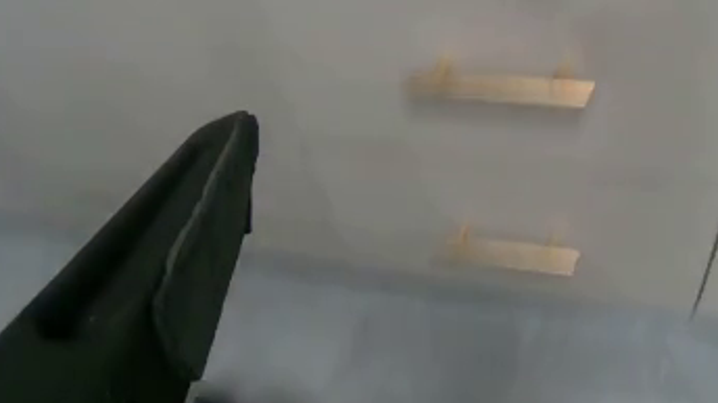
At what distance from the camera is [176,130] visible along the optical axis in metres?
0.75

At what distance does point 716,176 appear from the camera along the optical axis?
55.7 cm

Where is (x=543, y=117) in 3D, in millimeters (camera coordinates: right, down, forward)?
(159, -72, 569)

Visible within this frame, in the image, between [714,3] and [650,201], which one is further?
[650,201]

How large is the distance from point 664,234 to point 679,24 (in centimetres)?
25.7

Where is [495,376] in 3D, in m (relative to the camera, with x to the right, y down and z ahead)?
(0.163, 0.206, 0.804)

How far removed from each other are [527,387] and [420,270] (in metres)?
0.18

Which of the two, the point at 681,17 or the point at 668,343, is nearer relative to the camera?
the point at 681,17

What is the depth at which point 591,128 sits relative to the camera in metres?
0.56

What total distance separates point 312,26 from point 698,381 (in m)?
0.57

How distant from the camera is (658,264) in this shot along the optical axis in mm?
683

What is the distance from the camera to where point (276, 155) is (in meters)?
0.73

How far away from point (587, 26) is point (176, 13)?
35.0 cm

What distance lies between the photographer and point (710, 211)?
1.953ft

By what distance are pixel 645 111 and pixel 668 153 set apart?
0.06 metres

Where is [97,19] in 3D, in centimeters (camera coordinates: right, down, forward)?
(-23.2, -16.5, 65.0)

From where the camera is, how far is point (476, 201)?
2.273 feet

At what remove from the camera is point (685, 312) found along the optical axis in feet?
2.41

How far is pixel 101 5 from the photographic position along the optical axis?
0.63 metres

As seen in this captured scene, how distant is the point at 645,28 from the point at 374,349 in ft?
1.75

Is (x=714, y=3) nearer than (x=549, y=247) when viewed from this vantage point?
Yes
